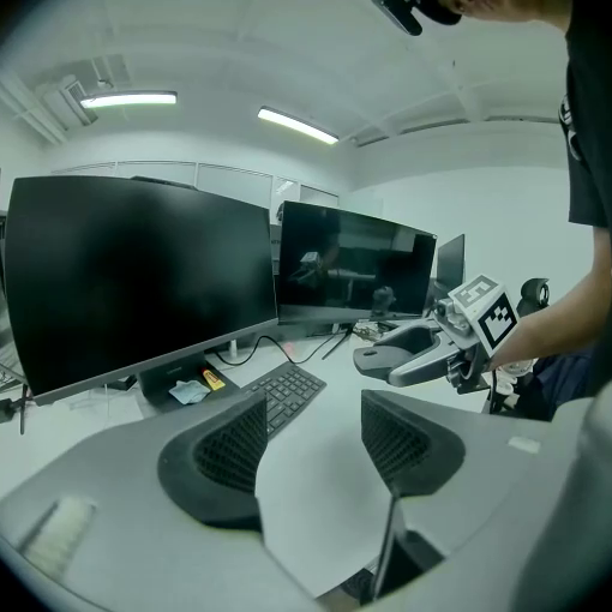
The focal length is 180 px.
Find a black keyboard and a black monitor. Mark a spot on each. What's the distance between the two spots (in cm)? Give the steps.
Black keyboard: at (291, 389), depth ≈ 39.5 cm
Black monitor: at (347, 267), depth ≈ 56.8 cm
Difference across the image ≈ 35.5 cm
Depth difference = 56.8 - 39.5 = 17.3 cm
Distance = √(difference across the image² + depth difference²) = √(35.5² + 17.3²) = 39.5 cm
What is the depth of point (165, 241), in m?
0.25
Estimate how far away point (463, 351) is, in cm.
17.9
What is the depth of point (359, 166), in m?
3.23
